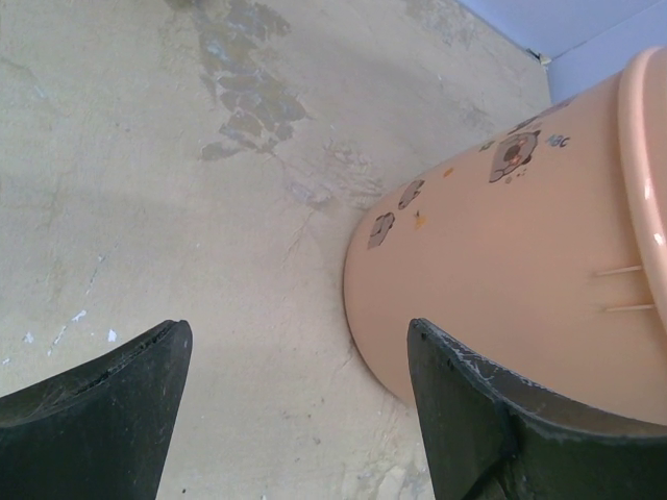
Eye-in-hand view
Q1. What's the range from the camera to the spot at [385, 226]? A rough figure will do.
A1. It's roughly 34 cm from the lens.

Q2. Are the camera and the spot at [161, 58] separated by more than 10 cm?
A2. yes

Q3. how far away is the spot at [9, 152] from the camera in this shot
A rough figure will do.
A3. Somewhere near 25 cm.

Q4. How far off is the spot at [413, 461] from whoever took this picture? A rough figure will do.
A4. It's roughly 39 cm from the lens.

Q5. Which is at less depth: the spot at [133, 224] or the spot at [340, 306]?
A5. The spot at [133, 224] is closer.

Q6. Depth estimate for the spot at [369, 365], please. A rough figure will do.
A6. Estimated at 37 cm.

Q7. Please compute the straight-line distance between the spot at [9, 152] and the spot at [133, 224]. A rough figure will do.
A7. Just about 8 cm.

